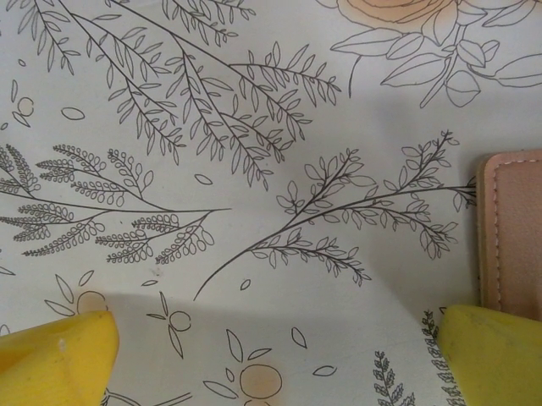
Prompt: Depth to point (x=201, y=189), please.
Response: approx. 9.9 centimeters

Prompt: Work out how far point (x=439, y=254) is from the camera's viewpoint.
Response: approx. 9.2 centimeters

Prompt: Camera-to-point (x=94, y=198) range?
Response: approx. 10.3 centimeters

